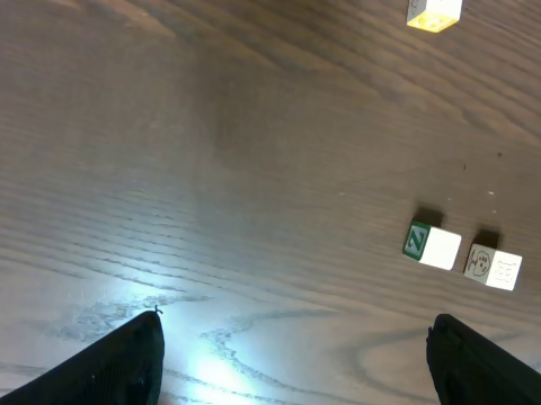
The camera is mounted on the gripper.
Query: Along the gripper frame's vertical axis, how far is the yellowish cube near column 425, row 20 from where the gripper points in inches?
Result: up by 3.0 in
Query: How big is the sideways gap from the hand to the yellowish cube near column 425, row 20, and which way in inches?
Result: right by 3.9 in
Query: How far forward until the jaws are level with the yellowish cube near column 425, row 20 in inches?
Result: 9.7 in
